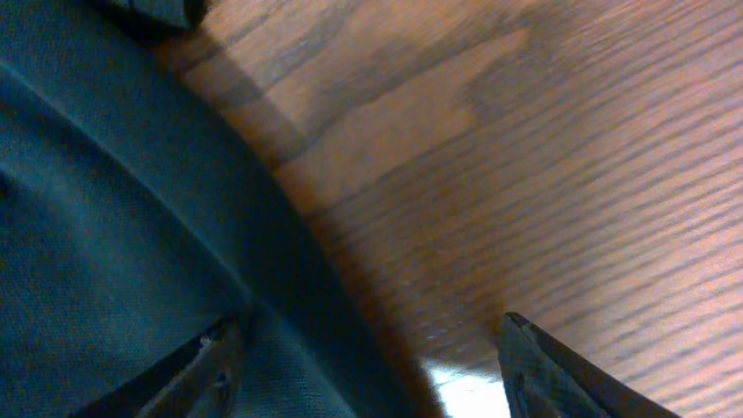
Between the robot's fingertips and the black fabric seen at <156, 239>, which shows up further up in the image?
In the image, the black fabric seen at <156, 239> appears further up.
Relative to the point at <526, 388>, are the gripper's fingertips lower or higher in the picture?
In the picture, the gripper's fingertips appear higher than the point at <526, 388>.
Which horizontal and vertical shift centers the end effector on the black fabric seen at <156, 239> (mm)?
About 59 mm left and 19 mm up.
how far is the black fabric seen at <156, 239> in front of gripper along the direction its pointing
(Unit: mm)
19 mm along the approach axis.
